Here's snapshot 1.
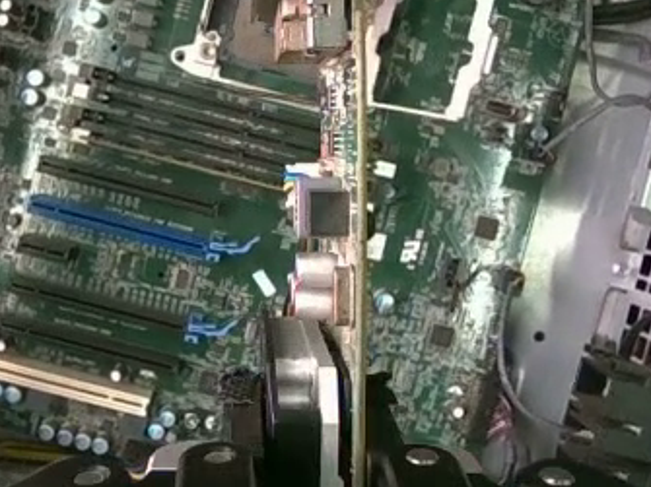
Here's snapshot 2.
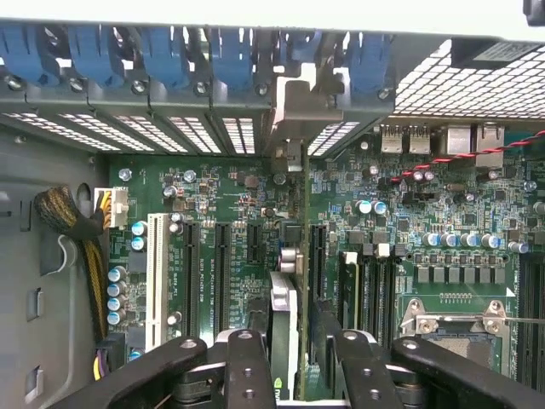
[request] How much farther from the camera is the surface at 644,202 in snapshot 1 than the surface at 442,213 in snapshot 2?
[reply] 91 mm
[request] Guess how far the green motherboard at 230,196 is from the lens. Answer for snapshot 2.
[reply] Approximately 220 mm
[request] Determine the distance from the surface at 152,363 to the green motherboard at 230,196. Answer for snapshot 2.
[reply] Approximately 142 mm
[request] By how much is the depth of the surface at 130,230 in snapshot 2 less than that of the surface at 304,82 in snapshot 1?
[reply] 155 mm
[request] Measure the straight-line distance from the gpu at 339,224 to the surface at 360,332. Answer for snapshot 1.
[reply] Approximately 21 mm
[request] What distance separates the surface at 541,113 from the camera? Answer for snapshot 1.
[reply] Approximately 388 mm
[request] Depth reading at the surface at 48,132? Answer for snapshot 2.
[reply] Approximately 152 mm
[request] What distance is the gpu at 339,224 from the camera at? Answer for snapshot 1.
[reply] Approximately 143 mm
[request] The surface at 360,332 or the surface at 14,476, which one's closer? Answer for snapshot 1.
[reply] The surface at 360,332
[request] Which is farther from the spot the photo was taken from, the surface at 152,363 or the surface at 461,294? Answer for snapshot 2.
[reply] The surface at 461,294
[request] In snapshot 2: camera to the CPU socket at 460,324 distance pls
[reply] Approximately 223 mm
